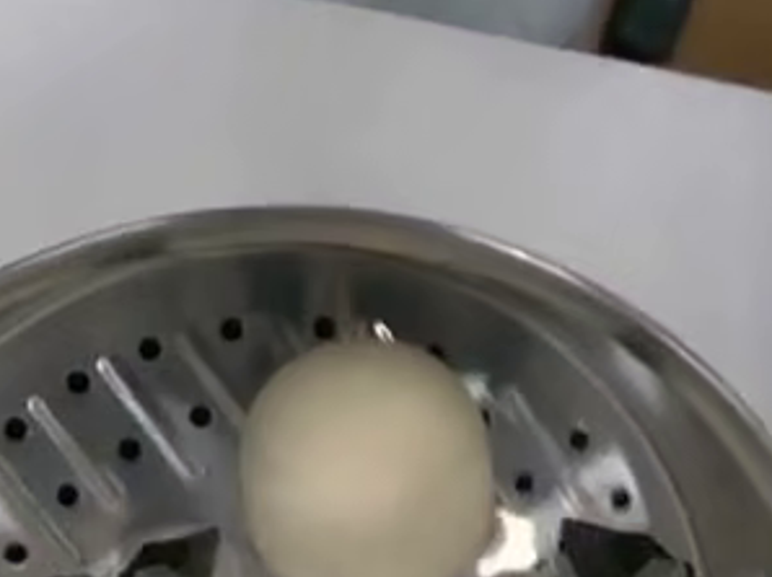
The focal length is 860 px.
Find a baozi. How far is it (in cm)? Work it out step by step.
Pixel: (358, 472)
Edges: (239, 478), (493, 478)
Span in the image = 493 - 239 = 254 px
True span ~ 6.9 cm
Depth = focal length * true span / span in the image = 860 * 6.9 / 254 = 23.4 cm
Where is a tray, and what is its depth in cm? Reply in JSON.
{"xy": [14, 555], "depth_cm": 25.7}
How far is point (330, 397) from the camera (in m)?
0.226
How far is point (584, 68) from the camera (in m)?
0.420
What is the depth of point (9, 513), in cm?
25.3
